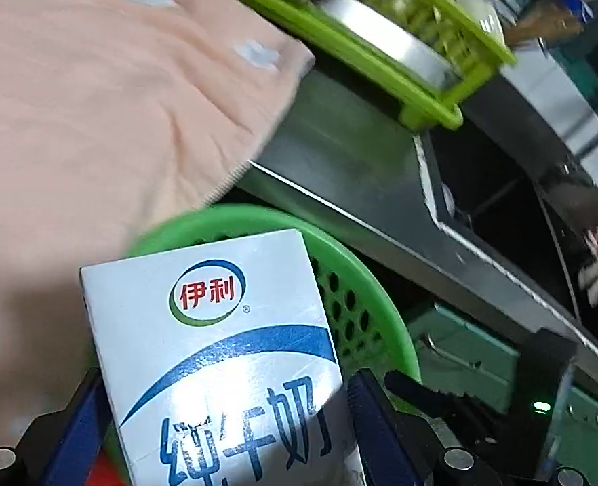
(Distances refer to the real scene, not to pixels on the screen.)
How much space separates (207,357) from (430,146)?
524mm

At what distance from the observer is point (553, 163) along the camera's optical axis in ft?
2.822

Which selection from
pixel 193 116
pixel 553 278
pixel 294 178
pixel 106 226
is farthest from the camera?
pixel 553 278

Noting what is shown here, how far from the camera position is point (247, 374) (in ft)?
0.335

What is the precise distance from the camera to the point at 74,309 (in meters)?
0.185

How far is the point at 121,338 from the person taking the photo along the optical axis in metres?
0.094

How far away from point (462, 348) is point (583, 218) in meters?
0.738

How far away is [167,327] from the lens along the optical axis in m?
0.099

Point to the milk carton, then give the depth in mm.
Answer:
(227,405), 98 mm

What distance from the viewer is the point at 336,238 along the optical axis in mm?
383

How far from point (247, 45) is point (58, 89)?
0.689 feet

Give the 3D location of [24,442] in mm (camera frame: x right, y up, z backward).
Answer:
(-59, -44, -69)

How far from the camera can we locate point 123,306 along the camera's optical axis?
3.80 inches

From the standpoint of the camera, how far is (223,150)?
314 mm

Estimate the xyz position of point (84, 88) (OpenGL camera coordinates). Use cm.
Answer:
(-15.0, 11.5, -26.0)

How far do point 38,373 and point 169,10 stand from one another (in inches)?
14.28

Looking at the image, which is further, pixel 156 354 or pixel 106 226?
pixel 106 226

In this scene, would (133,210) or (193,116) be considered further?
(193,116)
